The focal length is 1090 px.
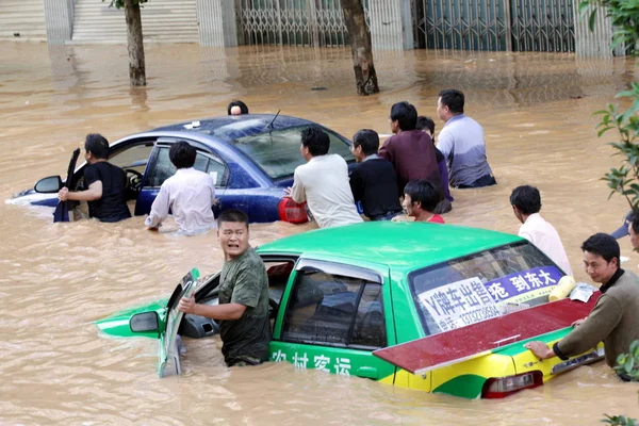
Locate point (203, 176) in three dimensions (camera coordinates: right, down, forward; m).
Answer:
(-0.99, -0.32, 9.37)

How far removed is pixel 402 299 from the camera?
17.8 ft

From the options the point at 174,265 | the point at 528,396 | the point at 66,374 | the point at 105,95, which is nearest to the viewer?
the point at 528,396

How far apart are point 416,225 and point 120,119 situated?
12.9 metres

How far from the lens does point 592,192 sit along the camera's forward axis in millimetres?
10688

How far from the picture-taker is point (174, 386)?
20.8 ft

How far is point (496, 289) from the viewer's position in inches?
224

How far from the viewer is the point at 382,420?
5426 millimetres

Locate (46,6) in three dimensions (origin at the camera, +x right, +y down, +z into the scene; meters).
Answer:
(-8.52, -6.43, 33.97)

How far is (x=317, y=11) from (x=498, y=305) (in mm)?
23102

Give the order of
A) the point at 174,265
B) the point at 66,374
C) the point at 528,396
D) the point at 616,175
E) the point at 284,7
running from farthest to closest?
the point at 284,7
the point at 174,265
the point at 66,374
the point at 528,396
the point at 616,175

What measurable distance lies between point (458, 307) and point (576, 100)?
11.6 m

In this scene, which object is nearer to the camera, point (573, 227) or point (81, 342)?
point (81, 342)

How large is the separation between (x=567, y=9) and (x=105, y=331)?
1719 centimetres

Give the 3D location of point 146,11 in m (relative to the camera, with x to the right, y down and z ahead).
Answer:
(-5.06, -5.90, 31.86)

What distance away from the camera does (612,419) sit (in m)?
2.96

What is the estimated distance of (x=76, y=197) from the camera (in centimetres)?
1016

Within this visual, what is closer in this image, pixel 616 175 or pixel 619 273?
pixel 616 175

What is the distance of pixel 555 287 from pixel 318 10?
22.8 metres

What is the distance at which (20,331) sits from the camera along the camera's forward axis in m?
8.06

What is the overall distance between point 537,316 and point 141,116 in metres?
14.0

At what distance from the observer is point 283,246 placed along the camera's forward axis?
6316 millimetres

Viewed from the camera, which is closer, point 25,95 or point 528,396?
point 528,396
